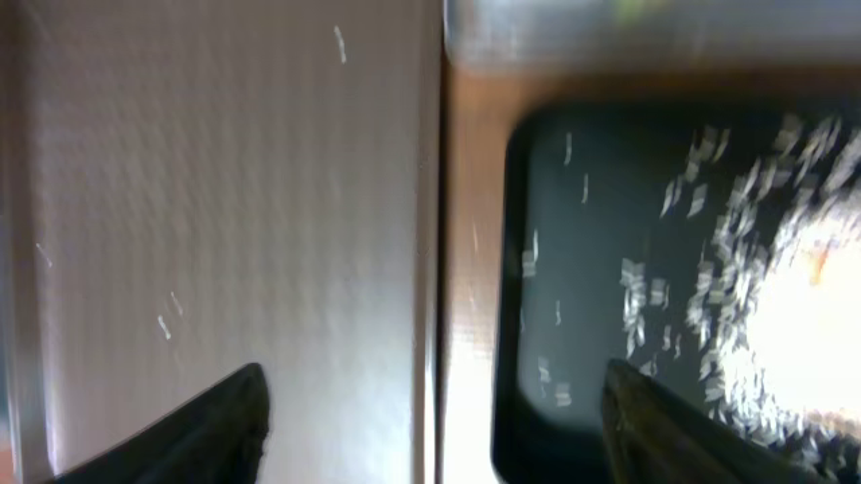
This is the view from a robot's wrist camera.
In the left-right direction, how far is the black tray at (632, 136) from the fingers?
A. 100 millimetres right
B. 100 millimetres left
Answer: A. 100 millimetres right
Vertical offset of the black tray w.r.t. gripper axis, end-effector frame.
A. 29 millimetres down
B. 29 millimetres up
Answer: B. 29 millimetres up
what is distance of the black tray to the camera
A. 212 millimetres
B. 460 millimetres
Answer: A. 212 millimetres
